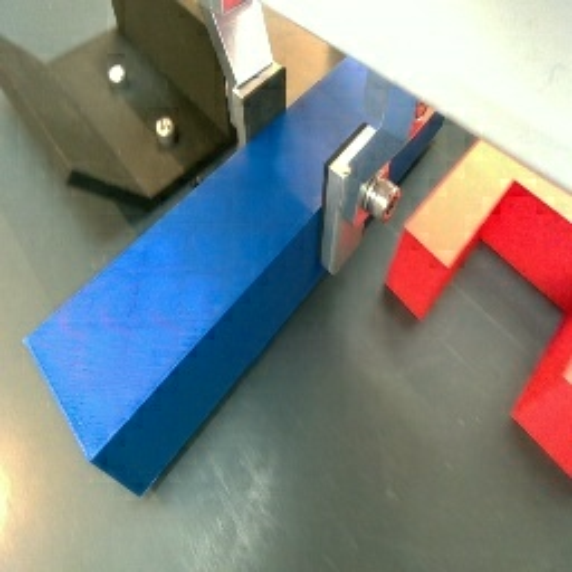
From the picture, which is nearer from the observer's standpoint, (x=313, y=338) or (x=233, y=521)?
(x=233, y=521)

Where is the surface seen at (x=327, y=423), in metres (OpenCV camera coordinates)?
(0.018, 0.039, 0.133)

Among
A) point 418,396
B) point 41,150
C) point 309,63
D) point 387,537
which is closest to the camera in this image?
point 387,537

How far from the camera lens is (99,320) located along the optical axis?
98 mm

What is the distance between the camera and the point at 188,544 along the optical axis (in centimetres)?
11.5

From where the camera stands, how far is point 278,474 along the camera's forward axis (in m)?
0.125

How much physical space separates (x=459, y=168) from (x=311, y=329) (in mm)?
82

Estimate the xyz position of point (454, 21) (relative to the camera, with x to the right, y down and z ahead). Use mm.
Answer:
(28, -32, 56)

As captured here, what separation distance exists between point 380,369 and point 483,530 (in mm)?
53

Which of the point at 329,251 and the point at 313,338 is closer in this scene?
the point at 329,251

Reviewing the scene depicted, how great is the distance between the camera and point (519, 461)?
128mm

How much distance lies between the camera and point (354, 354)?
0.145 meters

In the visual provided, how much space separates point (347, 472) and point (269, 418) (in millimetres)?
32

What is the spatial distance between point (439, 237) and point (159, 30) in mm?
168

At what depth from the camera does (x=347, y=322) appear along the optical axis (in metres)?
0.151

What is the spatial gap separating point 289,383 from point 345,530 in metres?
0.044

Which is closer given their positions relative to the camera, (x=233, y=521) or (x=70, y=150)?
(x=233, y=521)

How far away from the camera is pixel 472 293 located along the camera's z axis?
157 mm

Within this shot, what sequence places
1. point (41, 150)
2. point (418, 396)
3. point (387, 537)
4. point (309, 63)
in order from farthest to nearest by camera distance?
point (309, 63) > point (41, 150) > point (418, 396) > point (387, 537)

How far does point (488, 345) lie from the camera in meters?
0.147

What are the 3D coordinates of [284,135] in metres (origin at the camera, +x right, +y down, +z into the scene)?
(0.002, -0.043, 0.134)

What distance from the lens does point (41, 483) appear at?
12.2 centimetres
